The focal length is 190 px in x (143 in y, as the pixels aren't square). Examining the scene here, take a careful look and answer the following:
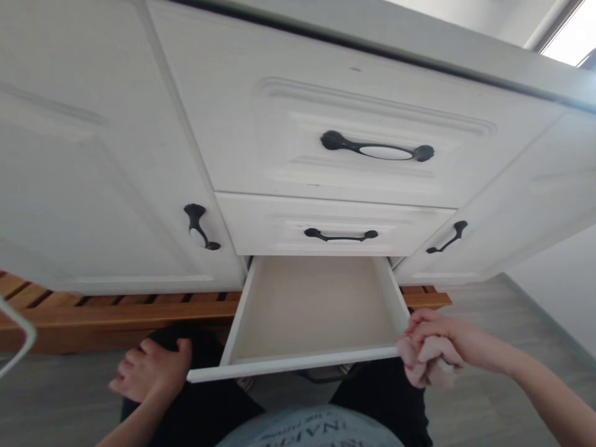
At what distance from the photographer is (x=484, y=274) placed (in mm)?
558

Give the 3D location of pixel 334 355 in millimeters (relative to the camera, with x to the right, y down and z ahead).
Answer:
(61, 280, 308)

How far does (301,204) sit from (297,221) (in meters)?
0.05

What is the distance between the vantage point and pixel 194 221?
32.5 cm

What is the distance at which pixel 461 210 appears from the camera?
291 millimetres

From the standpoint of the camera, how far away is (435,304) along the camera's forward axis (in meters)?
0.59

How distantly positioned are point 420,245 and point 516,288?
1383 mm

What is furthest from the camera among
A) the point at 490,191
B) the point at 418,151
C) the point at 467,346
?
the point at 490,191

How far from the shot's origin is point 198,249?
41.6 centimetres

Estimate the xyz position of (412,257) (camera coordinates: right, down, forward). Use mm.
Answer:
(288, 113, 434)

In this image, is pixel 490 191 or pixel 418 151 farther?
pixel 490 191

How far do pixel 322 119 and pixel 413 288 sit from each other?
0.78m

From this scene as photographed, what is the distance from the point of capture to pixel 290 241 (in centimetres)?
39.2

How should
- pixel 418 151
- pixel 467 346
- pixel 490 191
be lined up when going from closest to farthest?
pixel 418 151, pixel 467 346, pixel 490 191

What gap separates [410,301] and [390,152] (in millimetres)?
679

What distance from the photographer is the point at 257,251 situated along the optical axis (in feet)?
1.41

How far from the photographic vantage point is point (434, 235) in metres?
0.35

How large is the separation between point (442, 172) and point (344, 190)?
14.3cm

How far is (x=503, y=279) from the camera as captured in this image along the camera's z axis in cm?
99.3

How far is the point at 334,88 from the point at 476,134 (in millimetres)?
177

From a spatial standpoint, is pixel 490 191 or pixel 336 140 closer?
pixel 336 140

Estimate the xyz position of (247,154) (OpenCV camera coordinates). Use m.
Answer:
(-0.052, -0.104, 0.235)
